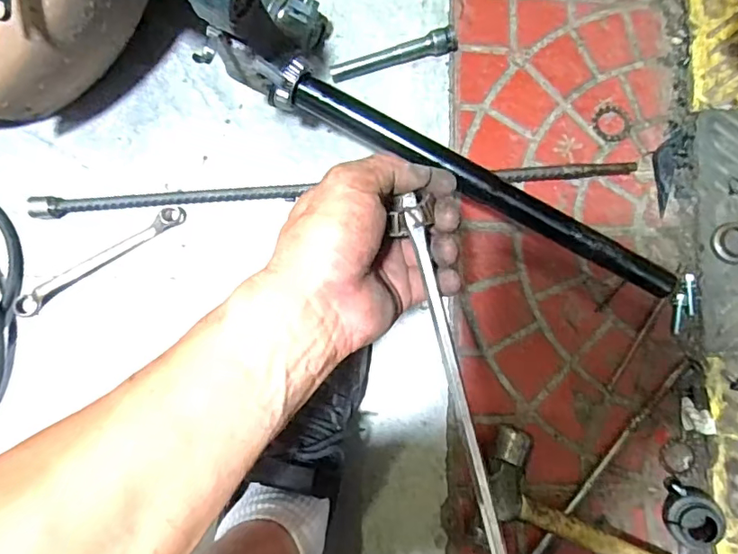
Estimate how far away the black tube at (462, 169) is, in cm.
43.5
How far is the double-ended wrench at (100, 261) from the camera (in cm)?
51.1
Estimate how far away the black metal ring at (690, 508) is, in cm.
48.7
